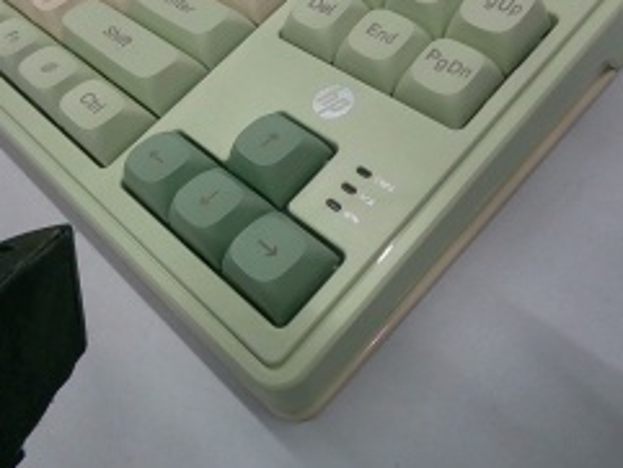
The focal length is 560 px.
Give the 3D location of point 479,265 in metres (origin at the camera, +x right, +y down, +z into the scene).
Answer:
(0.039, 0.007, 0.133)

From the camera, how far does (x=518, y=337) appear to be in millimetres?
123

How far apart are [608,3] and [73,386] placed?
0.155 metres

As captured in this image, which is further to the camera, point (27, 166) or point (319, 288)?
point (27, 166)

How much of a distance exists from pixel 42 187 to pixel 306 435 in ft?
0.350

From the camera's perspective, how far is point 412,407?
12.0cm

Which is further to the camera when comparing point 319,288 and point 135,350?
point 135,350

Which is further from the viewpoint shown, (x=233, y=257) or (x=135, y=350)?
(x=135, y=350)

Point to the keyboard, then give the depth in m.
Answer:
(272, 63), 0.142 m

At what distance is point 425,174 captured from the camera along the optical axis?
0.387 ft

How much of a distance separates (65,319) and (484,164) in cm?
8.6

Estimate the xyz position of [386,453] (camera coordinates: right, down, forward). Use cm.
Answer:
(1.5, 4.4, 11.6)

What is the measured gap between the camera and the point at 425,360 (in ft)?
0.408

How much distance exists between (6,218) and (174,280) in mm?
77

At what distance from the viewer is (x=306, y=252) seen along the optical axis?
110mm

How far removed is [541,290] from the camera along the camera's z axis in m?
0.127

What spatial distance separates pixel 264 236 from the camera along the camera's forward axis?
0.112 metres

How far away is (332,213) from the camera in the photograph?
0.118 meters
